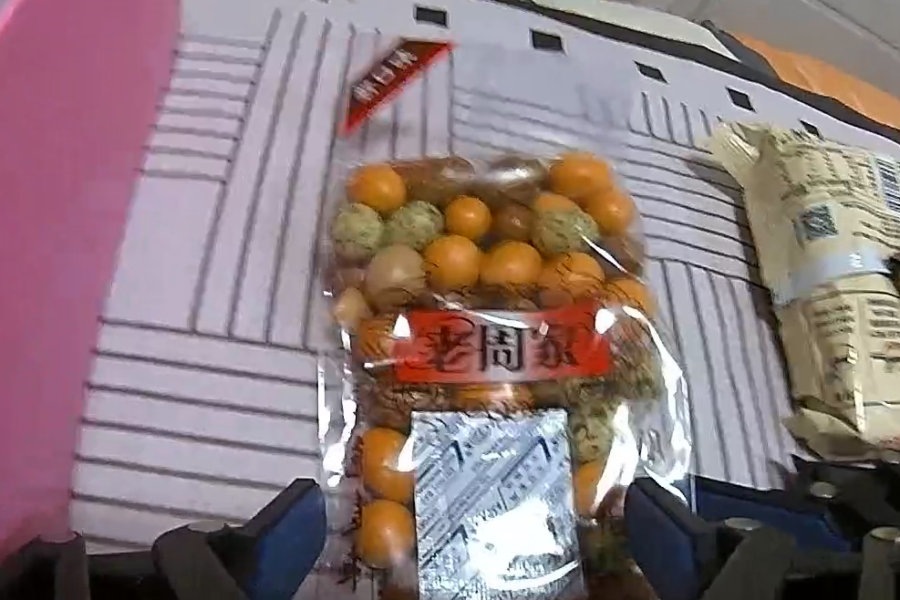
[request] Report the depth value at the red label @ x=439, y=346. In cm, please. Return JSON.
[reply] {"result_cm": 17.1}
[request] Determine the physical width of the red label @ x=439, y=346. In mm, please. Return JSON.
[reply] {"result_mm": 18}
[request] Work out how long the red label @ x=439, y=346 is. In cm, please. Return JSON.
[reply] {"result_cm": 5.5}
